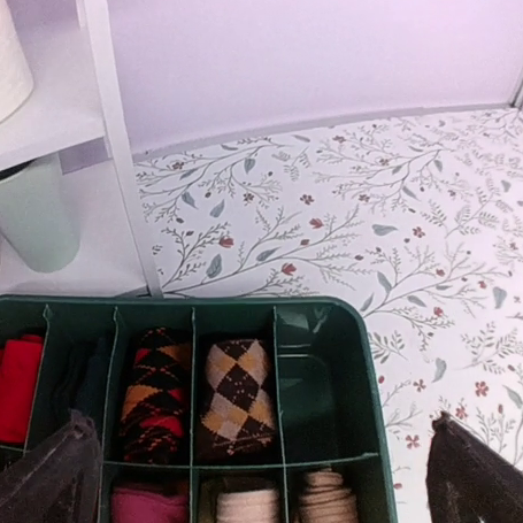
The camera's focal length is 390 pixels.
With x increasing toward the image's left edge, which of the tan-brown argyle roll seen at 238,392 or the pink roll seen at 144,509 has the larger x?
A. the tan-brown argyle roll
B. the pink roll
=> B. the pink roll
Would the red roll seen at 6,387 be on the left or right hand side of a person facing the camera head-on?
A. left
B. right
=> B. right
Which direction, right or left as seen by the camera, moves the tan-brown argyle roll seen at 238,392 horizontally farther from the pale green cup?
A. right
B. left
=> A. right
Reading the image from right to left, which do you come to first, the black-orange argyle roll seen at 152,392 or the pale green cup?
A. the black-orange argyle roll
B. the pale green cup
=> A. the black-orange argyle roll
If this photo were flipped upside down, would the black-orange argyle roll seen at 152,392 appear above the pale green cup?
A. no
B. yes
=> B. yes
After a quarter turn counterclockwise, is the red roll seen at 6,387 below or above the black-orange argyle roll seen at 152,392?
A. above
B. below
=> B. below
